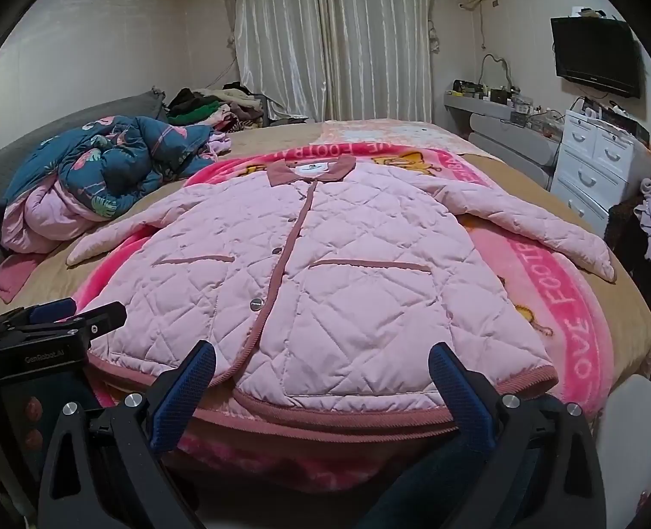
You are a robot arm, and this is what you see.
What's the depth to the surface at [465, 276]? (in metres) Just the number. 0.28
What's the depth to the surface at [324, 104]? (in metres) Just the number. 2.46
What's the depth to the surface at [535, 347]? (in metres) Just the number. 0.17
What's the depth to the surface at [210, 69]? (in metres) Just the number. 2.21
